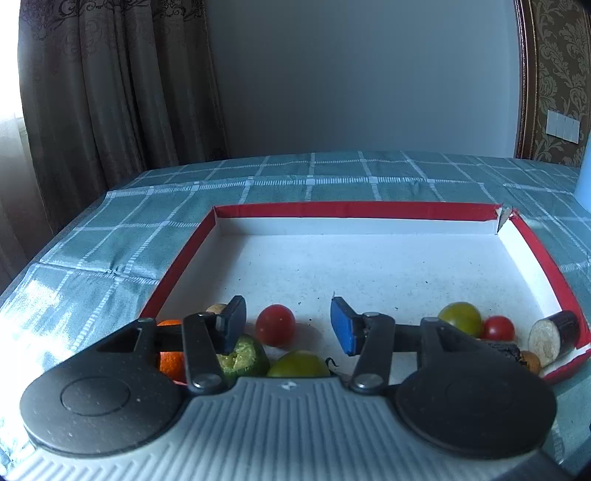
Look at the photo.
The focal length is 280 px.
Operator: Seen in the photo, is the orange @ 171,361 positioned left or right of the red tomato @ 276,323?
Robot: Left
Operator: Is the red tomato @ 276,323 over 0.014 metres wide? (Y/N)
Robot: Y
